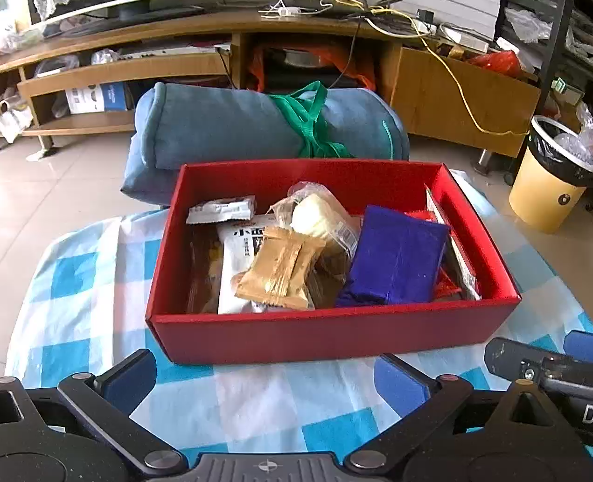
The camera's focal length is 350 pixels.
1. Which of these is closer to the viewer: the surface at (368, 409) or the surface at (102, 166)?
The surface at (368, 409)
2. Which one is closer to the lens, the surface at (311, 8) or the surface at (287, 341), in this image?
The surface at (287, 341)
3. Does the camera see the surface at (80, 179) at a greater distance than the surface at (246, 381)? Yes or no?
Yes
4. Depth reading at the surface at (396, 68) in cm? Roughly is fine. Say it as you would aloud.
Seventy-eight centimetres
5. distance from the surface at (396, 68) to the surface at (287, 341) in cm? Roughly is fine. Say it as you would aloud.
Seventy-nine centimetres
